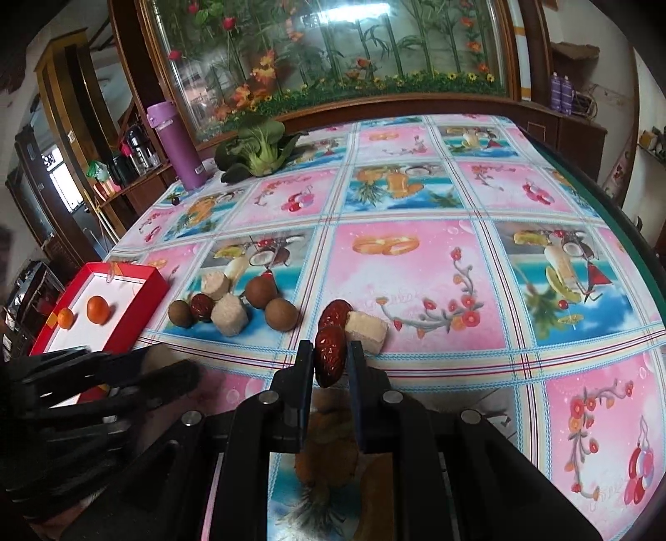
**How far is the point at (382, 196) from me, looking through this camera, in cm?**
25.8 cm

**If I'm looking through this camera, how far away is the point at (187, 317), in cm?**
18.3 cm

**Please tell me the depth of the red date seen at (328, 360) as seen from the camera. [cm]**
11.7 cm

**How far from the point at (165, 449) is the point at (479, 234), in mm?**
237 mm

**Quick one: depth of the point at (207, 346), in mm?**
172 mm

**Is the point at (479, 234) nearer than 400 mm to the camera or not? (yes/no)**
Yes

